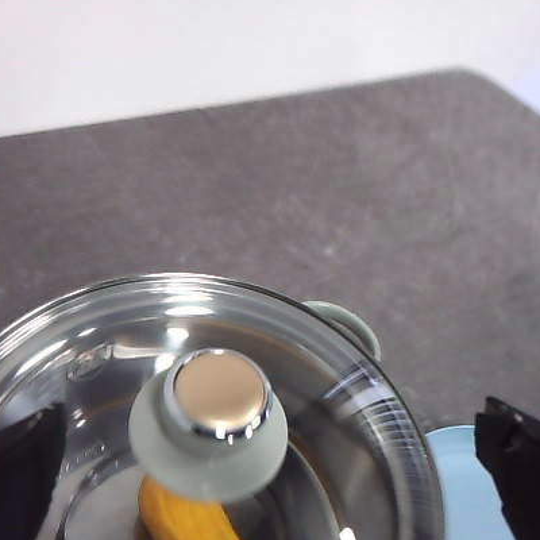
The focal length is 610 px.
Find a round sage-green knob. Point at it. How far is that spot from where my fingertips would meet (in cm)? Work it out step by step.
Where the fingertips would meet: at (274, 420), depth ≈ 13.3 cm
Round sage-green knob: at (209, 423), depth ≈ 24.7 cm
Forward = object depth − fingertip depth = 24.7 − 13.3 = 11.4 cm
Right of the fingertips ≈ -2.6 cm
Down from the fingertips ≈ 2.4 cm
Total distance = √(forward² + right² + down²) = √(11.4² + (-2.6)² + 2.4²) = 11.9 cm
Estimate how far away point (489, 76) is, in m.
1.122
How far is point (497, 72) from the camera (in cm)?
112.3
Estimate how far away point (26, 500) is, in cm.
11.1
